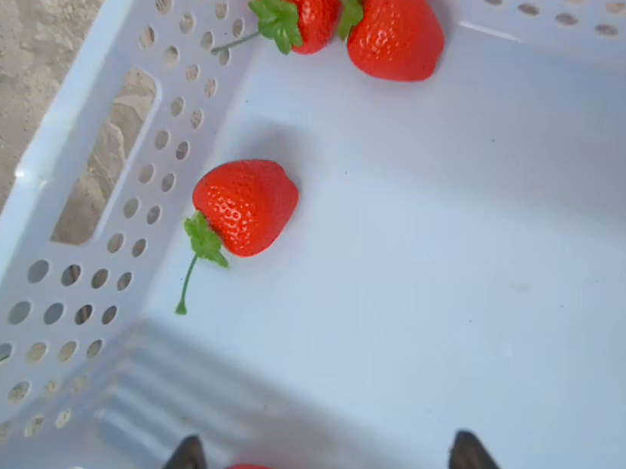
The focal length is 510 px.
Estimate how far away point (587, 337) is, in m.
0.196
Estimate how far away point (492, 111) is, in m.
0.223
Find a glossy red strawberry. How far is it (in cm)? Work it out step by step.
Location: (395, 43)
Edge pixels: (362, 18), (443, 47)
Span in the image = sqrt((443 - 362)^2 + (47 - 18)^2) = 86 px
Physical span ≈ 3.8 cm
Distance from the camera = focal length * physical span / span in the image = 510 * 3.8 / 86 = 22.5 cm
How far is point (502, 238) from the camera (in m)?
0.212
